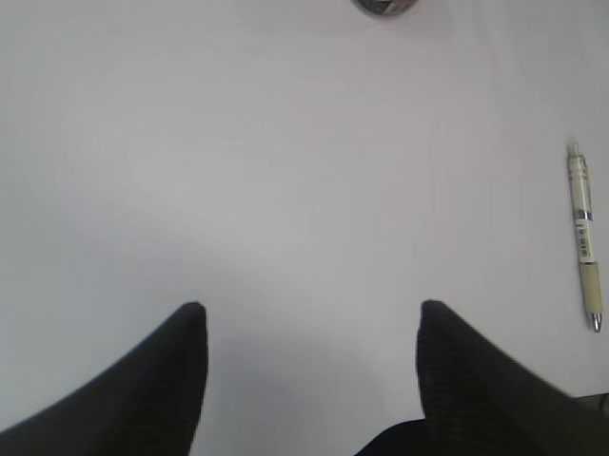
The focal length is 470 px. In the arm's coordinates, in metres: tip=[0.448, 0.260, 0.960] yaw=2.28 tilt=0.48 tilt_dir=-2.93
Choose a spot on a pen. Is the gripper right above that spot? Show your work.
Pen: at (578, 168)
Spot straight below the gripper: (239, 275)
Error right in the image ≈ 0.251 m
Error up in the image ≈ 0.079 m
Image right, in the arm's axes = (cos(yaw), sin(yaw)) = (cos(2.28), sin(2.28)) = (-0.651, 0.759)
Image up, in the arm's axes = (-sin(yaw), cos(yaw)) = (-0.759, -0.651)
Move = error right × image right + error up × image up = 0.251 × (-0.651, 0.759) + 0.079 × (-0.759, -0.651) = (-0.223, 0.139) m
New position = tip + move = (0.448, 0.260) + (-0.223, 0.139) = (0.225, 0.399) m
Distance to move = √((-0.223)² + 0.139²) = 0.263 m
Lined up (within 0.02 m)? 0.263 ≥ 0.02, so no
